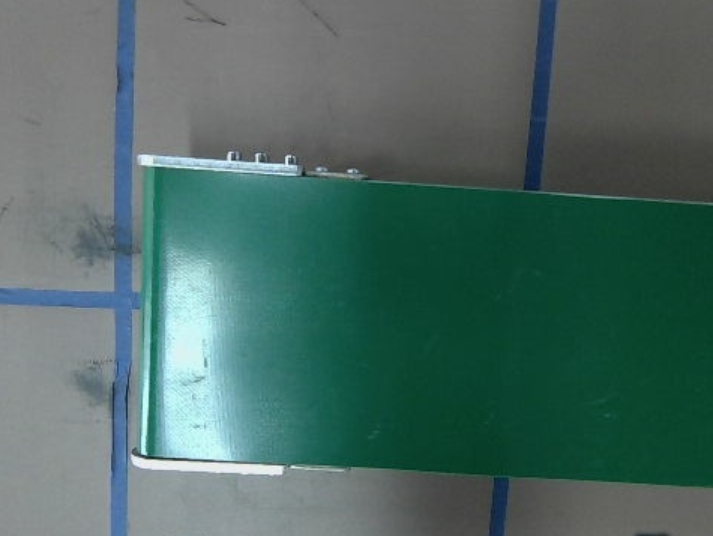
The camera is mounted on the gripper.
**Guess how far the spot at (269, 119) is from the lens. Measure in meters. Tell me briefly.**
Roughly 0.413 meters.

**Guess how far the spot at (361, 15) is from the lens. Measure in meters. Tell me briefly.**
Roughly 0.408 meters.

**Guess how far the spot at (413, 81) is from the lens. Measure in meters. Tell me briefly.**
Roughly 0.412 meters.

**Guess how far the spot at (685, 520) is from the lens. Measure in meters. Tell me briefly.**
Roughly 0.442 meters.

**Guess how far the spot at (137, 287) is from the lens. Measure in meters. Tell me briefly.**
Roughly 0.422 meters.

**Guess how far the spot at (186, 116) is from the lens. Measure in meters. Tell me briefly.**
Roughly 0.412 meters.

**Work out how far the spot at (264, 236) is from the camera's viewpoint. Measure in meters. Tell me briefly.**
0.351 meters.

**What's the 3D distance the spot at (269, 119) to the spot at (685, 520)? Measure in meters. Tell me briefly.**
Straight line: 0.366 meters.

